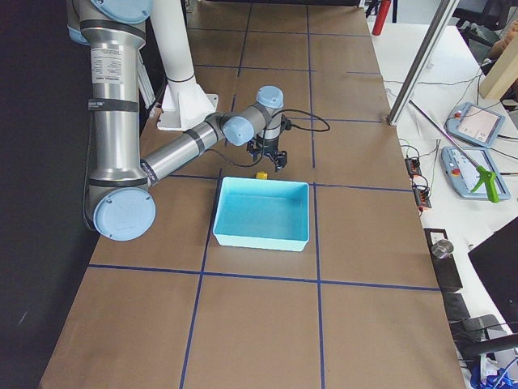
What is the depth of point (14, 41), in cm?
73.9
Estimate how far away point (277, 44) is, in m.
1.860
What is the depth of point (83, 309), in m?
0.957
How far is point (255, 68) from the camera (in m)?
1.705
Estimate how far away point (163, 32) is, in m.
1.104
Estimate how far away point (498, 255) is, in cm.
88.6
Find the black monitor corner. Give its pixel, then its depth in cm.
(494, 261), 90.7 cm
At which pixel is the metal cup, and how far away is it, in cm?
(442, 249), 108.3 cm
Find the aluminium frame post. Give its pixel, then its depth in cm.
(442, 16), 103.0 cm
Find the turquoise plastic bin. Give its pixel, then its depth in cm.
(266, 214), 115.3 cm
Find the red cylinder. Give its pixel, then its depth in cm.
(382, 11), 199.7 cm
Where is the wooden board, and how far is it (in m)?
(497, 82), 1.646 m
